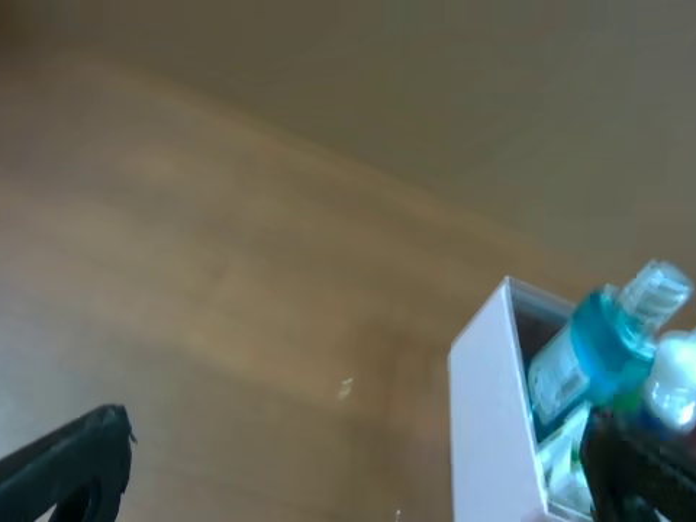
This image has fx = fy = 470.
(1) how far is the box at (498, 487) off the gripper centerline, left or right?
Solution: Right 3.3 inches.
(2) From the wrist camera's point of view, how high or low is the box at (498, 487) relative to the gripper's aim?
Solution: Down 6.8 inches.
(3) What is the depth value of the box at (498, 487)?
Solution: About 11.0 inches.
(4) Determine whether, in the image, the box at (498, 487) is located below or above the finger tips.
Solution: Below.
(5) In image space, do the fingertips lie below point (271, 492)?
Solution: No.
